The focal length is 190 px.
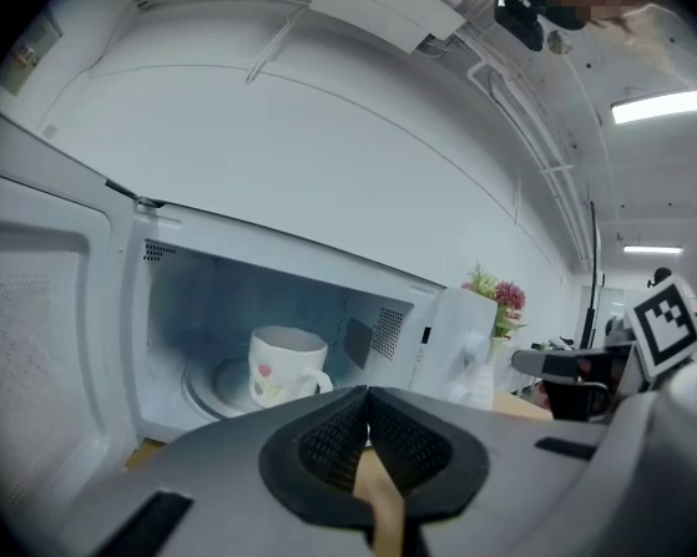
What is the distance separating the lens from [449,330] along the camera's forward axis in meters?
0.21

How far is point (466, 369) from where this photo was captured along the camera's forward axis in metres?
0.21

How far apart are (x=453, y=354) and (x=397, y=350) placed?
72 millimetres

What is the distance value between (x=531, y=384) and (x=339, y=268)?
4.11 metres

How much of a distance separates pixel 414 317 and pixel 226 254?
8.07 inches

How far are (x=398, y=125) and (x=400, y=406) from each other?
160.5 centimetres

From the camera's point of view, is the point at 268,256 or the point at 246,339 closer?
the point at 268,256

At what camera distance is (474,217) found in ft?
4.56

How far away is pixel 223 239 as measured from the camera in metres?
0.14

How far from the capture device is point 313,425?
0.06m

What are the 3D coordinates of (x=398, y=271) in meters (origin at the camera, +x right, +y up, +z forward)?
(0.054, 0.009, 0.202)

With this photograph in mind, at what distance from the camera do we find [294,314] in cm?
41.8

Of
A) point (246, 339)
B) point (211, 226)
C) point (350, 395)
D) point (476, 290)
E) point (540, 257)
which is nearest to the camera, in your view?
point (350, 395)

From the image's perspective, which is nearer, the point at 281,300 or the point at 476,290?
the point at 476,290

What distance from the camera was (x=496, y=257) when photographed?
151.6 centimetres

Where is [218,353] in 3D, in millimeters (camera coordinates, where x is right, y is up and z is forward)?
(-246, -135, 305)

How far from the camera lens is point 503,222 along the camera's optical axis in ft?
5.10

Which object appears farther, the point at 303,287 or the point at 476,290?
the point at 303,287

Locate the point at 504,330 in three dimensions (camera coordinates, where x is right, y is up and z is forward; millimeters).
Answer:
(286, -93, 272)

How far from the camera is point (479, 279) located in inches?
10.95

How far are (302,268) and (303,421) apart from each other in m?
0.12

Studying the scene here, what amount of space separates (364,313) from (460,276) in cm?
132.1

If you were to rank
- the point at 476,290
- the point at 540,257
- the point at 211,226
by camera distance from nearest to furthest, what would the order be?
the point at 211,226
the point at 476,290
the point at 540,257
